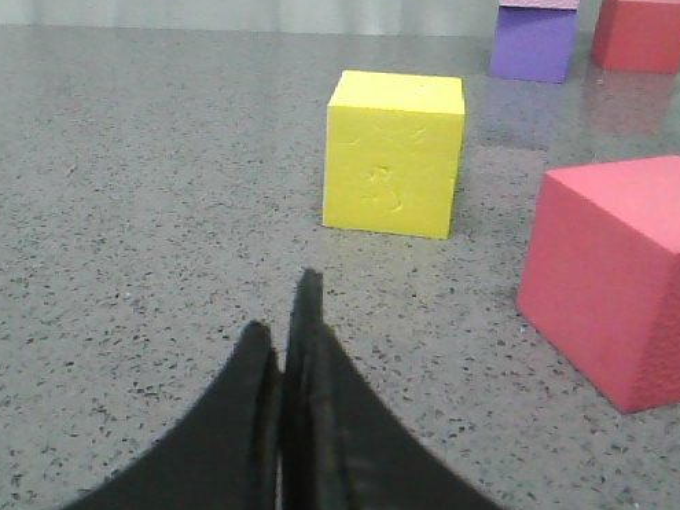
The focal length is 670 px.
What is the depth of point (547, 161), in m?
0.409
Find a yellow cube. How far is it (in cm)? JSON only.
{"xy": [392, 153], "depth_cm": 30.3}
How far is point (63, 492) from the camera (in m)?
0.184
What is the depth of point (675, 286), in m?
0.195
